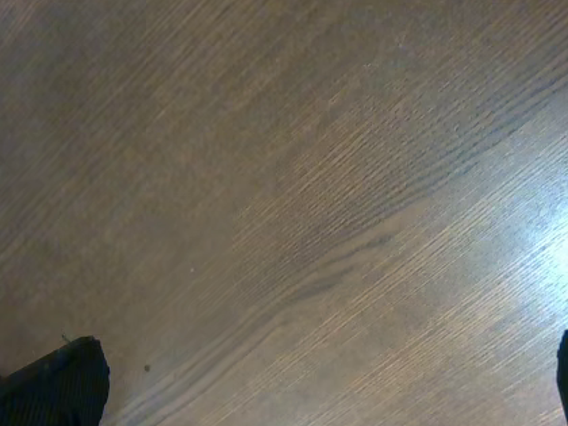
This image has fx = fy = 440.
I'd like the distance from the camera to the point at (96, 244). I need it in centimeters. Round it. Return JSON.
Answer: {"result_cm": 33}
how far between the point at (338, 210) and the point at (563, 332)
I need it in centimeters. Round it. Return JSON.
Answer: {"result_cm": 18}
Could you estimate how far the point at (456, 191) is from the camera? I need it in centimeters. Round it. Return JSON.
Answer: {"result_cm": 29}
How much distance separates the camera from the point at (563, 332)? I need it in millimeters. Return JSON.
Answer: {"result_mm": 301}
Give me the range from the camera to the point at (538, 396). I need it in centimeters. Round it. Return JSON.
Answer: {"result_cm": 31}
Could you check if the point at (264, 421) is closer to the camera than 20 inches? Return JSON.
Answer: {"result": true}
